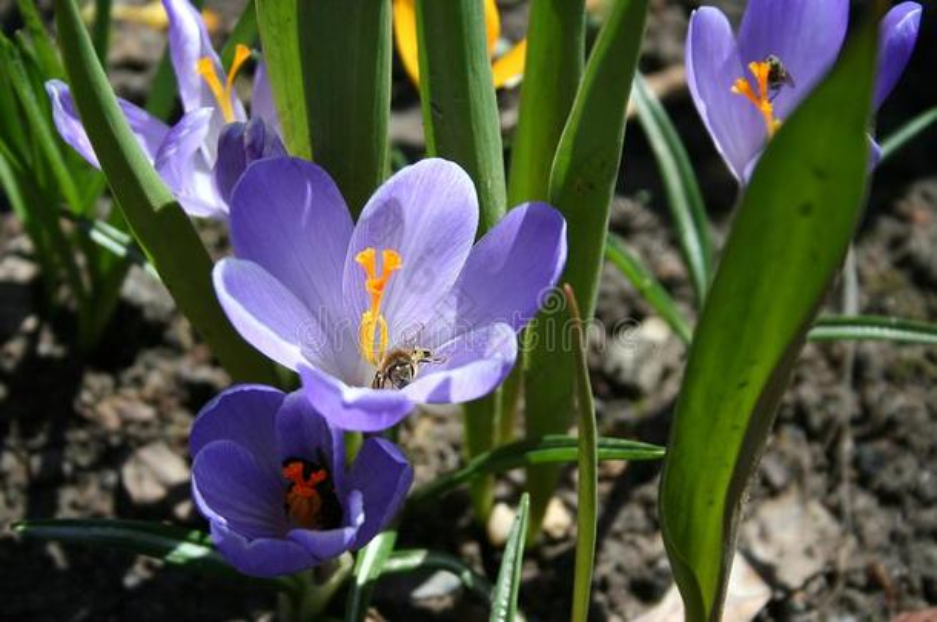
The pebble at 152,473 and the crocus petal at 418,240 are 0.126 m apart.
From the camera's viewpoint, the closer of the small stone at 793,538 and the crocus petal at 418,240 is the crocus petal.
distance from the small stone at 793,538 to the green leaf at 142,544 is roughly 0.162 m
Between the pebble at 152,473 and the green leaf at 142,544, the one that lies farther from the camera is the pebble.
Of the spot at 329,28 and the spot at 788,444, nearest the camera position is the spot at 329,28.
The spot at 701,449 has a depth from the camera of 0.305 m.
